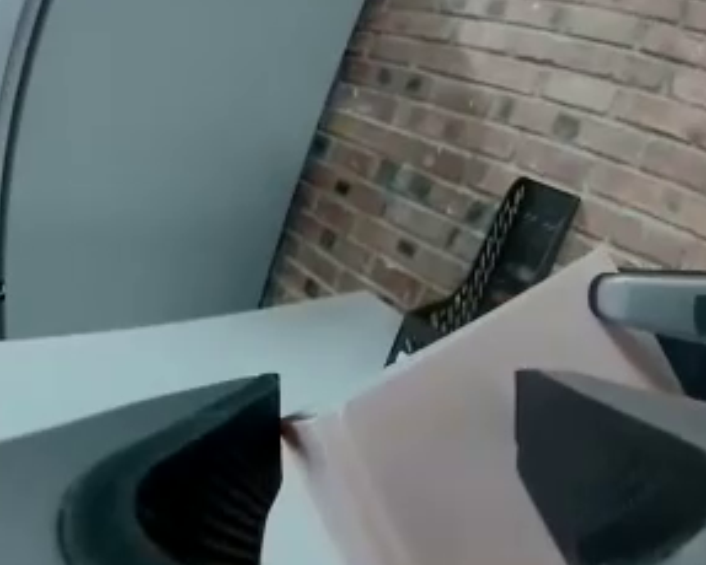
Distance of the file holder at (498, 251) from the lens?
around 53.1 cm
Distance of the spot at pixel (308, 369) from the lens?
around 45.8 cm
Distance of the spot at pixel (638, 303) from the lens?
around 15.2 cm
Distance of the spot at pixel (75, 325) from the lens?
around 52.0 cm
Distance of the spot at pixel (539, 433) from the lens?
around 8.3 cm
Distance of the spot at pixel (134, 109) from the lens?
around 42.0 cm
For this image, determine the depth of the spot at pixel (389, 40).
around 62.7 cm
